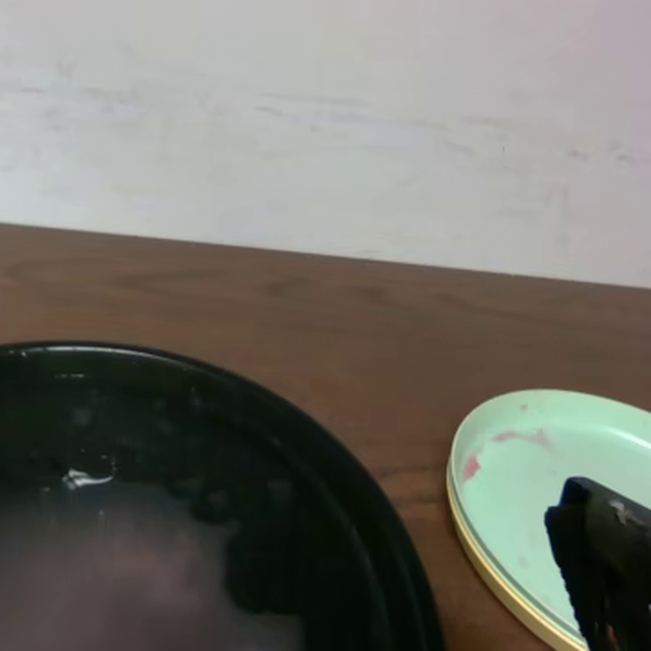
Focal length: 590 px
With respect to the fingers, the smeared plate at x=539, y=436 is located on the right.
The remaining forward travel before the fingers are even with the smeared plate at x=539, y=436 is 23.6 cm.
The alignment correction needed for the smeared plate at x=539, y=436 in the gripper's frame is 18.3 cm right and 14.8 cm down.
